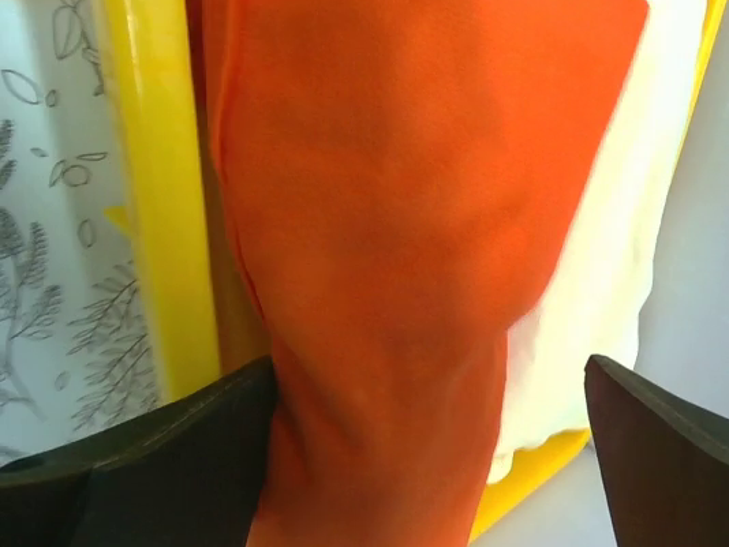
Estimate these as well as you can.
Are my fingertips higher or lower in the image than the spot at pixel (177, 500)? higher
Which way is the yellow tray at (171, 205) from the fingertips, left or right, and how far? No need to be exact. 5 cm left
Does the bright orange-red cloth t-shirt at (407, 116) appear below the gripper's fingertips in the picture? no
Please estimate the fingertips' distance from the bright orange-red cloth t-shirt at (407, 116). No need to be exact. roughly 7 cm
